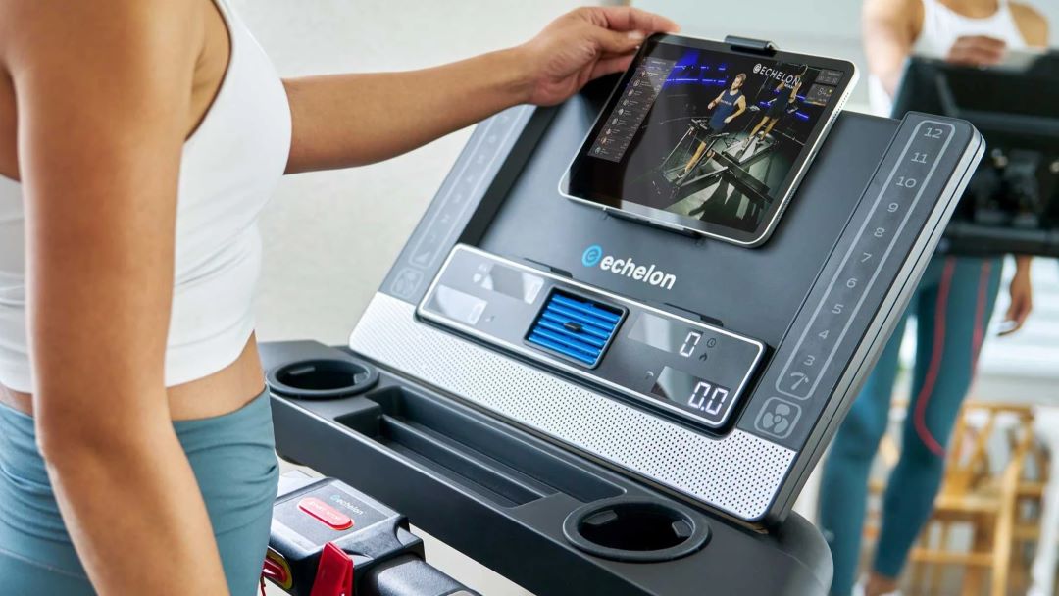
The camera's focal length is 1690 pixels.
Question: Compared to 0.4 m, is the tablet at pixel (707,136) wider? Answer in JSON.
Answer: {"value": false}

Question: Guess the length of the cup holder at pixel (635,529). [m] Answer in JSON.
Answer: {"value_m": 0.10}

